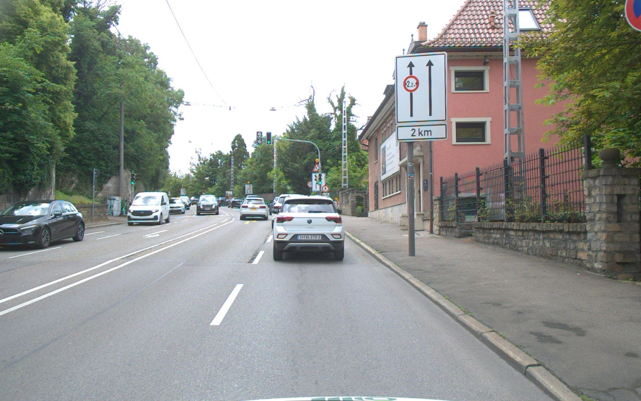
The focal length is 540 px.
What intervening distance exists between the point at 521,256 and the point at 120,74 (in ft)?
139

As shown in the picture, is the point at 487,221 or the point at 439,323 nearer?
the point at 439,323

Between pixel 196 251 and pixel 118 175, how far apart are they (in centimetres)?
2935

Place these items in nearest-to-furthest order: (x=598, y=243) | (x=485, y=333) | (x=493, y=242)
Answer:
1. (x=485, y=333)
2. (x=598, y=243)
3. (x=493, y=242)

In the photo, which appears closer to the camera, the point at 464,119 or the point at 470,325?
the point at 470,325

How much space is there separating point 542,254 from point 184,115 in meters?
58.9

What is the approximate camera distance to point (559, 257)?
10.9 metres

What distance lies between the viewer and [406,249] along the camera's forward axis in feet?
48.7

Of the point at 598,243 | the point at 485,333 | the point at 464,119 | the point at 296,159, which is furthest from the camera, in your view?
the point at 296,159

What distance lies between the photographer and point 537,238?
39.4 ft

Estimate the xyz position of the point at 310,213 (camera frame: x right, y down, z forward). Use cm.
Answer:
(-35, 36, 1245)

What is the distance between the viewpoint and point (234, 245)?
55.7 feet

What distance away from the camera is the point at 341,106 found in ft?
183

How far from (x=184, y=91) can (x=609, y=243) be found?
61.7m

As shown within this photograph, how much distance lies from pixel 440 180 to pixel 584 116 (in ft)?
33.3

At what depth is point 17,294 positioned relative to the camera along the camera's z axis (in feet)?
28.1

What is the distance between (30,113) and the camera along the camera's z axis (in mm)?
21828

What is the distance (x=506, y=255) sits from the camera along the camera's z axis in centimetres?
1220

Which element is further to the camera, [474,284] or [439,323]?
[474,284]

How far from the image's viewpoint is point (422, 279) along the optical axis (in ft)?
31.0

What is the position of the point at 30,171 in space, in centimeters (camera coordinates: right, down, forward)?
(-1249, -102, 2277)

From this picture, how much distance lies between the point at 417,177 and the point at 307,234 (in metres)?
12.2

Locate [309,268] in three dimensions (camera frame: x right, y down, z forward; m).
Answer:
(-0.35, 1.48, 11.84)
